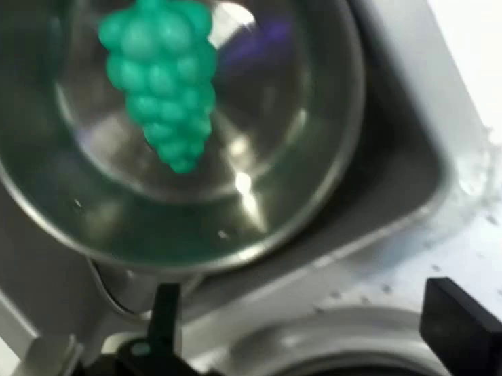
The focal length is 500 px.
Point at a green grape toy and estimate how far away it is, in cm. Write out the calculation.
Position in the image: (161, 65)
Edges: (115, 87), (212, 87)
Span in pixels = 212 − 115 = 97 px
Physical span ≈ 3.3 cm
Depth = focal length × physical span ÷ span in pixels = 500 × 3.3 ÷ 97 = 17.0 cm
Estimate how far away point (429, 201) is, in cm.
16.5
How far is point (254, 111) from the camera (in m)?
0.18
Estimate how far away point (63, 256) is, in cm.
20.9
